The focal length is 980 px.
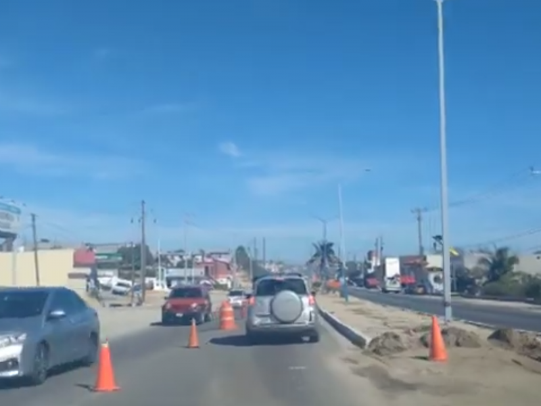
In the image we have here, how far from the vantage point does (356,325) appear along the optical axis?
3419cm

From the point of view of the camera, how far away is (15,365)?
15.8m

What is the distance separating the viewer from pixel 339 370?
18.3 metres

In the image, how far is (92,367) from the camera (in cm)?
2008

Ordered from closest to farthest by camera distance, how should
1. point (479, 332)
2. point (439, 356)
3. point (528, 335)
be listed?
point (439, 356) → point (528, 335) → point (479, 332)

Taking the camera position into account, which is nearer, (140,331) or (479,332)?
(479,332)

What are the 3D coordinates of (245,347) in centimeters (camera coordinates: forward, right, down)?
(2552, -66, 377)

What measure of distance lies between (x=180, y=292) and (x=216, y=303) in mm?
29738

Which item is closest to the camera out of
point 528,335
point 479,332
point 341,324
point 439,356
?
point 439,356

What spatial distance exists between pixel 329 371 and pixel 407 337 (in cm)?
502

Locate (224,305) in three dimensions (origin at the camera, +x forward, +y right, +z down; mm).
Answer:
(36812, -1743, 3855)

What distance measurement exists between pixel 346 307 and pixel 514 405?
43788mm

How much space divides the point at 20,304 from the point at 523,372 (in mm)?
9026

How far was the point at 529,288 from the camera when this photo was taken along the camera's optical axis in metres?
76.4

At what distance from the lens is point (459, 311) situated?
160 ft

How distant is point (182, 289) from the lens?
4219 centimetres

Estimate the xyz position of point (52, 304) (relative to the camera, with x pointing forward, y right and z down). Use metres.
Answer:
(17.97, -4.01, 1.86)

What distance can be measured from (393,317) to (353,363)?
73.1 ft

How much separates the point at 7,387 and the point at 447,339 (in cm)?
1004

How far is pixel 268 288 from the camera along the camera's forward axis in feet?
84.1

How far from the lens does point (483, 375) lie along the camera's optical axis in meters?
16.3

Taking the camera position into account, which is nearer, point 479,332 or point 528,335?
point 528,335

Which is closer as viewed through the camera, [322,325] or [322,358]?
[322,358]
